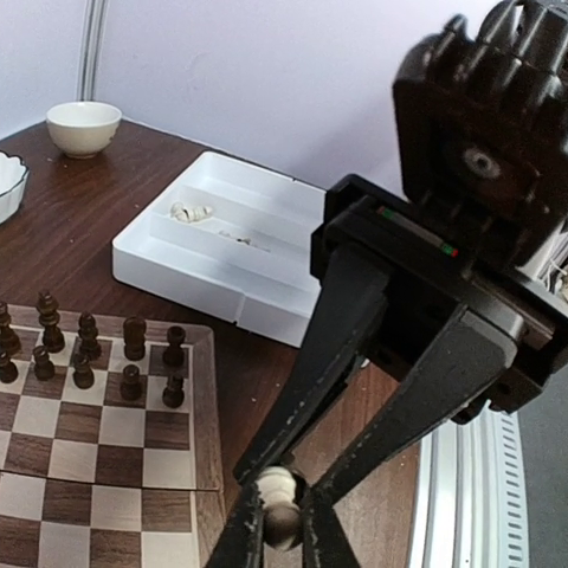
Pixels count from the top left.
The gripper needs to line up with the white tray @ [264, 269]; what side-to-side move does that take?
2.1 centimeters to the left
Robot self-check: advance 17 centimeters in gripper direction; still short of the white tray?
yes
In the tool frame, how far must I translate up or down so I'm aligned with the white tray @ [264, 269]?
6.3 centimeters down
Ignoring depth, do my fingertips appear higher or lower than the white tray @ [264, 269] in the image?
lower
